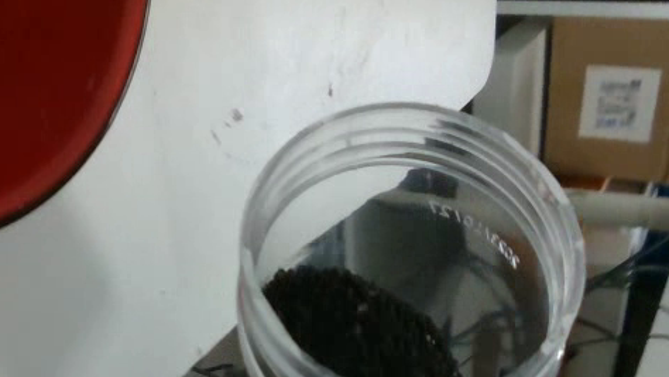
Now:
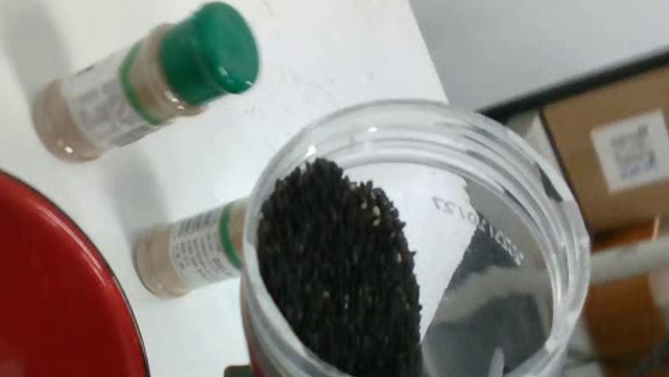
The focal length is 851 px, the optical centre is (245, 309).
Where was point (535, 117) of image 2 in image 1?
[542, 31]
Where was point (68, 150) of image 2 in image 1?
out of view
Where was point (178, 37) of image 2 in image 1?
out of view
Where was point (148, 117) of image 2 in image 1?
out of view
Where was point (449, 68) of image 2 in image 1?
out of view
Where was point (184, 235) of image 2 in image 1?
out of view
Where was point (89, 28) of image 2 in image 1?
out of view
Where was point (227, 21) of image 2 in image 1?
out of view
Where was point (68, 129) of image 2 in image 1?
out of view
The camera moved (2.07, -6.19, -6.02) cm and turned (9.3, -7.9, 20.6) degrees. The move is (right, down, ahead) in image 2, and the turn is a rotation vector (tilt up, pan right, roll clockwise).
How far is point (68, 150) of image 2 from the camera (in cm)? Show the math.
In image 1: out of view, so can't triangulate
Depth by eye ~ 37.5 cm
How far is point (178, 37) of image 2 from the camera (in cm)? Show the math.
In image 1: out of view, so can't triangulate
Depth by eye ~ 32.2 cm
